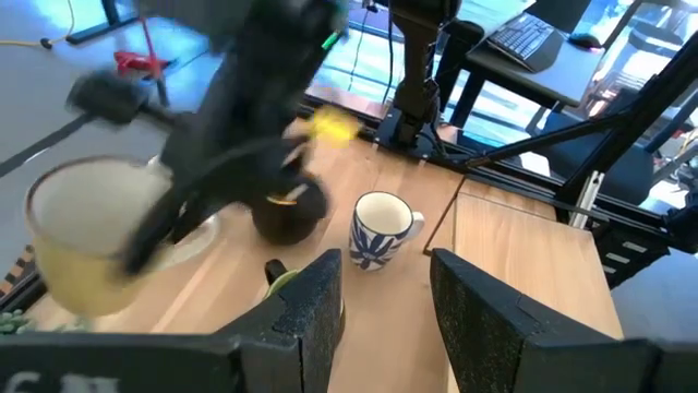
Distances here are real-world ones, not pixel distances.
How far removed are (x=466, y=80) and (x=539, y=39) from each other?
0.31m

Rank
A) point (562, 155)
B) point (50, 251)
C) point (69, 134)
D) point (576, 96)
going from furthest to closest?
point (69, 134) → point (576, 96) → point (562, 155) → point (50, 251)

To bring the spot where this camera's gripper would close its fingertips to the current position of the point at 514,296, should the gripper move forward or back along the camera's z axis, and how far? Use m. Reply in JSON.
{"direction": "back", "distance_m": 0.036}

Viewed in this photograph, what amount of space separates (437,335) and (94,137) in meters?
2.08

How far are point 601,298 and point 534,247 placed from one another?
94 millimetres

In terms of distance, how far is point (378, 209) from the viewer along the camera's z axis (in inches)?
20.19

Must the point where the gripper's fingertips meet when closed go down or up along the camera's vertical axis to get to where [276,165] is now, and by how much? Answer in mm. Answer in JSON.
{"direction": "up", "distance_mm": 42}

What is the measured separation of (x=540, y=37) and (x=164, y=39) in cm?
265.3

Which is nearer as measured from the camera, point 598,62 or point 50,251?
point 50,251

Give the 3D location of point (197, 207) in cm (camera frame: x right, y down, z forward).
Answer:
(-11.4, 0.6, 26.0)

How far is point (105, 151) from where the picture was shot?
1.80m

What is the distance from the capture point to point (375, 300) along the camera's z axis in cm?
53.2

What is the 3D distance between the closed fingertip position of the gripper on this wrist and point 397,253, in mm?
500

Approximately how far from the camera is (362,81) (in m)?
2.81

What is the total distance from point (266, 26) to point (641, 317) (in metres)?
2.17

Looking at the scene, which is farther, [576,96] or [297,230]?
[576,96]

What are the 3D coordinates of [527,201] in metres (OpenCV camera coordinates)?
(0.378, 0.003, 0.759)

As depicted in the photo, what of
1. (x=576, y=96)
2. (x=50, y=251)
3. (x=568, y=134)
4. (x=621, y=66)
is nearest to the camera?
(x=50, y=251)

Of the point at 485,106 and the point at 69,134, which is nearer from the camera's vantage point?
the point at 69,134

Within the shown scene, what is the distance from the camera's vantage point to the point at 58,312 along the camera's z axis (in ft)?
1.42

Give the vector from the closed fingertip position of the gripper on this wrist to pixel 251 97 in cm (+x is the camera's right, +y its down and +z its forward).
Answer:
(-7.6, -8.5, 11.9)

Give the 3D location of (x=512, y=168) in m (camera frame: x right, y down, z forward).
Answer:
(0.363, -0.071, 0.799)

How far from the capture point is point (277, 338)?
0.06 metres

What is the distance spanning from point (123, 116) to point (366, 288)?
0.42m

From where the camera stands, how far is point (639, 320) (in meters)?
1.66

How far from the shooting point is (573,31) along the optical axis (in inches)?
55.21

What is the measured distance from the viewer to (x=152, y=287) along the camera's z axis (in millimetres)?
479
